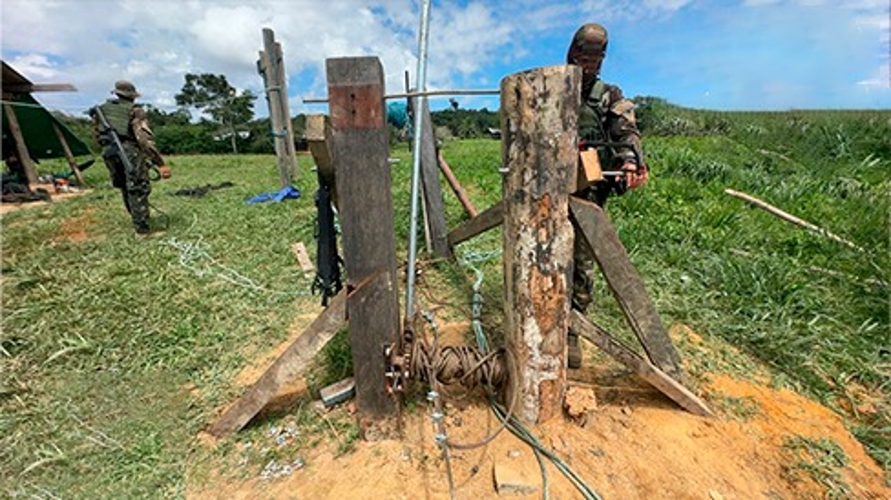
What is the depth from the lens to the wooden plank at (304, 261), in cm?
433.0
